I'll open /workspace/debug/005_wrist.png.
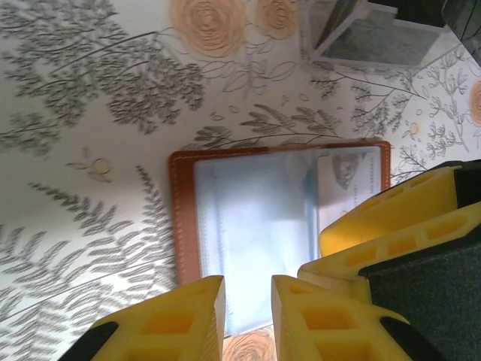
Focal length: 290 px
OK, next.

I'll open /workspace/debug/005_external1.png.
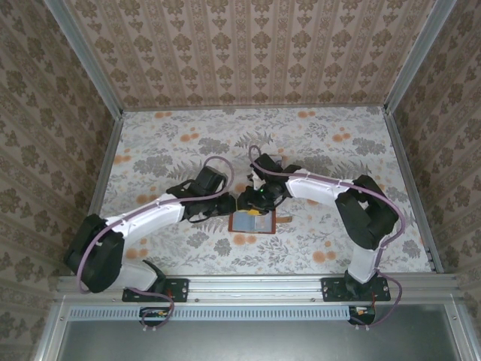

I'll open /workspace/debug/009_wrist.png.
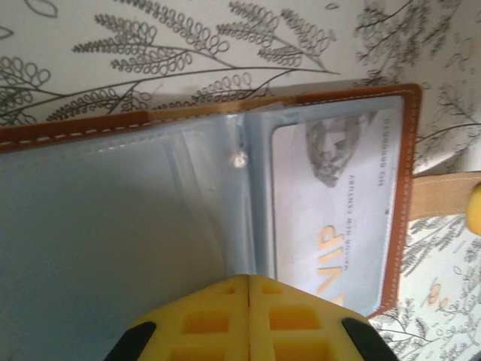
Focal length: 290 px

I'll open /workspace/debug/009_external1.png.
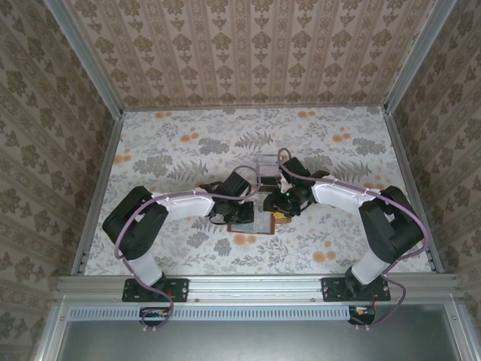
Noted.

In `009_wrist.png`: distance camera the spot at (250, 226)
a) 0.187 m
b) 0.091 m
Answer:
b
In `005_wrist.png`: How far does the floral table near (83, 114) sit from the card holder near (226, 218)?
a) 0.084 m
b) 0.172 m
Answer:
a
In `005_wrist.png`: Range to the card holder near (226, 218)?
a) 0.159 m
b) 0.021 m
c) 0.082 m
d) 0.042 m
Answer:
a
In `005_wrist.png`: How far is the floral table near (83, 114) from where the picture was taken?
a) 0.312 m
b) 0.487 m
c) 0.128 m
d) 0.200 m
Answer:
c
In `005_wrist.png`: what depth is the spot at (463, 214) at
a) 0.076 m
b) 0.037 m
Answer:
a
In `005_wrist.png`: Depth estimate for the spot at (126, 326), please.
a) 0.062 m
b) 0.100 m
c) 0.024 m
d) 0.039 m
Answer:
a
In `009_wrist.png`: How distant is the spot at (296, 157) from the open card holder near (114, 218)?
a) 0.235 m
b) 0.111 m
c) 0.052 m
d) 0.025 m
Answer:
c
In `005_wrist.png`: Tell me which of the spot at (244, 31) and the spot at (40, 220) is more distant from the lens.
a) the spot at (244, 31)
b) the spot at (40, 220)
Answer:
a
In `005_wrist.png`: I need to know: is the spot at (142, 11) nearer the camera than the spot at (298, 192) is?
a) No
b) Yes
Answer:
b
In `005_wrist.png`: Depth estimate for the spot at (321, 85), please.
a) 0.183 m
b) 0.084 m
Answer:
a
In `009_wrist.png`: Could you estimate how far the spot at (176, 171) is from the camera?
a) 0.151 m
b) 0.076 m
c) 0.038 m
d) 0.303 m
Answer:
b
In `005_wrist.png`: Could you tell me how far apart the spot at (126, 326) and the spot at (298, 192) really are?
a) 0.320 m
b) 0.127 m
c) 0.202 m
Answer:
b
